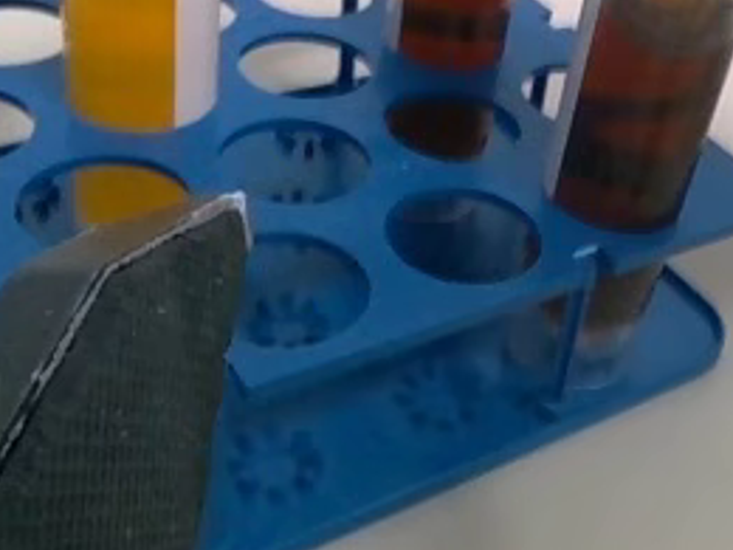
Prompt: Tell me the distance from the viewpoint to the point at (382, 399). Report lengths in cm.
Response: 22.2cm.

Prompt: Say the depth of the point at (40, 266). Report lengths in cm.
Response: 8.1cm.

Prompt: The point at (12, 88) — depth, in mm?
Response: 220mm.

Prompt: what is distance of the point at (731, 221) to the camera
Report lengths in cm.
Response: 20.8cm.

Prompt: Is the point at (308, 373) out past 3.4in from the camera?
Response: Yes.

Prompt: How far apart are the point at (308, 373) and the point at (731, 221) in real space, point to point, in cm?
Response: 8.9cm.

